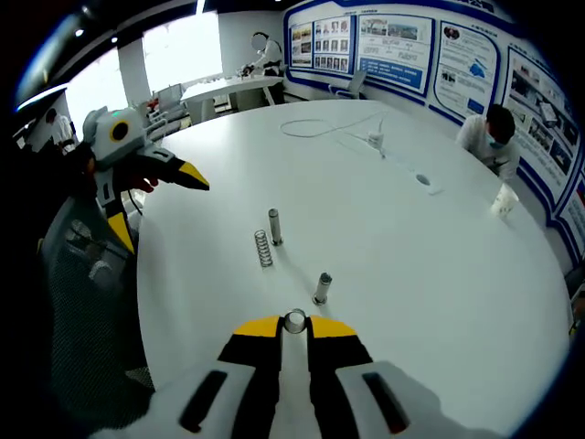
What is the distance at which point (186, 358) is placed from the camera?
0.156 meters

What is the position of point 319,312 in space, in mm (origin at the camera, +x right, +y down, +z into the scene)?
(27, 98, 201)

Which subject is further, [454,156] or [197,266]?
[454,156]

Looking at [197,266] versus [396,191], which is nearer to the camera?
[197,266]

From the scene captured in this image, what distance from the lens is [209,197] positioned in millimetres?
332

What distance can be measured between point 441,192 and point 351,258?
0.305 meters

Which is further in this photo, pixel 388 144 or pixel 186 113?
pixel 186 113

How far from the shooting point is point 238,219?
29.4cm

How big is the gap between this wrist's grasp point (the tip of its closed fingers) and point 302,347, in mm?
85

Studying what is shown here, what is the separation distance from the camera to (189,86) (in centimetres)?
281.8

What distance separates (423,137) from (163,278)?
34.76 inches

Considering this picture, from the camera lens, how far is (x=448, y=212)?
305 mm

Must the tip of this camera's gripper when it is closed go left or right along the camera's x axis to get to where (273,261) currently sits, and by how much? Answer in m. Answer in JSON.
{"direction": "left", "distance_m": 0.033}

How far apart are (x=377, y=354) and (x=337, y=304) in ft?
0.260

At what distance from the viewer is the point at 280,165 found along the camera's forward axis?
39.2 cm

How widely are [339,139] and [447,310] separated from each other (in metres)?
0.475

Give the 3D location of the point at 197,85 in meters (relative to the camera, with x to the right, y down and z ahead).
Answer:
(-1.747, -2.491, 2.426)

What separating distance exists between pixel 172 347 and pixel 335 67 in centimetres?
354.1

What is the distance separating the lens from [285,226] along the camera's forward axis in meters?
0.285

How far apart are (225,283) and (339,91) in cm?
260.0

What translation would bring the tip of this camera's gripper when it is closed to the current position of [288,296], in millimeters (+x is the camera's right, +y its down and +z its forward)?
(-13, 22, 89)

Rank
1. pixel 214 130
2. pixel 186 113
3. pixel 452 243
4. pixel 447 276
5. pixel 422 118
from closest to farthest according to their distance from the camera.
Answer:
pixel 447 276 → pixel 452 243 → pixel 214 130 → pixel 422 118 → pixel 186 113

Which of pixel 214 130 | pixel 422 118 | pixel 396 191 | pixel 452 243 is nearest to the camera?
pixel 452 243

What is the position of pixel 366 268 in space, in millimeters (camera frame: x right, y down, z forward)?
(92, 57, 237)

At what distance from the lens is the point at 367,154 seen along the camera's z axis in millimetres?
438

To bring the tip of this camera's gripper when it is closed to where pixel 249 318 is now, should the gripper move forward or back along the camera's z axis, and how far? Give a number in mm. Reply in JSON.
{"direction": "forward", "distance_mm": 70}

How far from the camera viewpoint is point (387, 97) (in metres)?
1.856
